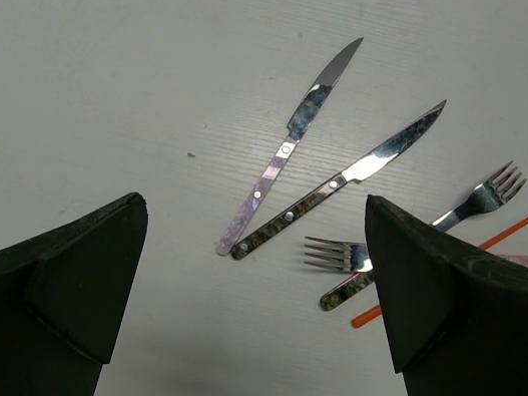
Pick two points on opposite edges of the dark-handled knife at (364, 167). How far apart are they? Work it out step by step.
Actual span ~ 21.9 cm
Endpoints: (232, 257), (437, 118)
Span in the image = sqrt((437 - 232)**2 + (257 - 118)**2) = 248 px
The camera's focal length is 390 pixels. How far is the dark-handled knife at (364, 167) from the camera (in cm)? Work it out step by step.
Distance from the camera = focal length * actual span / span in the image = 390 * 21.9 / 248 = 34.4 cm
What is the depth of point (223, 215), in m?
0.335
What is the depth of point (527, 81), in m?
0.365
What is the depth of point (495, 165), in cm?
34.7
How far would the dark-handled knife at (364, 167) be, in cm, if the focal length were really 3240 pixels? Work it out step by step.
Distance from the camera = focal length * actual span / span in the image = 3240 * 21.9 / 248 = 286.1 cm
